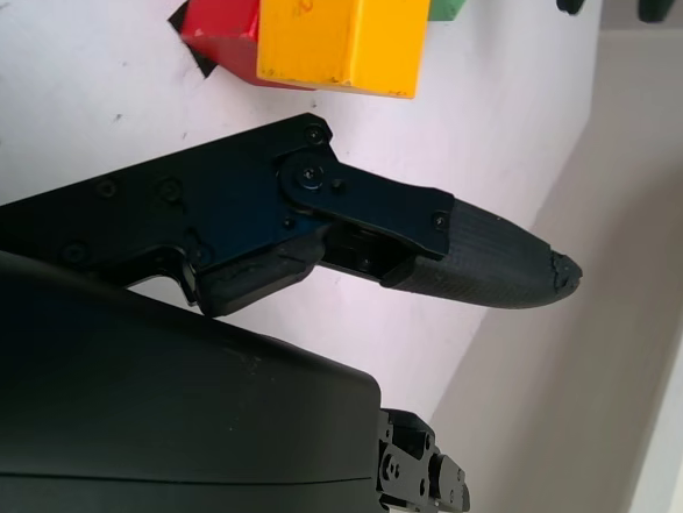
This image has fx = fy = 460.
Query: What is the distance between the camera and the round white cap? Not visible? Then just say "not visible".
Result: not visible
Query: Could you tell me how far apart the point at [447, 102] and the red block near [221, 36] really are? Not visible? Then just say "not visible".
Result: approximately 28.2 cm
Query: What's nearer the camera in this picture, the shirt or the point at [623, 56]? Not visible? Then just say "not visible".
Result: not visible
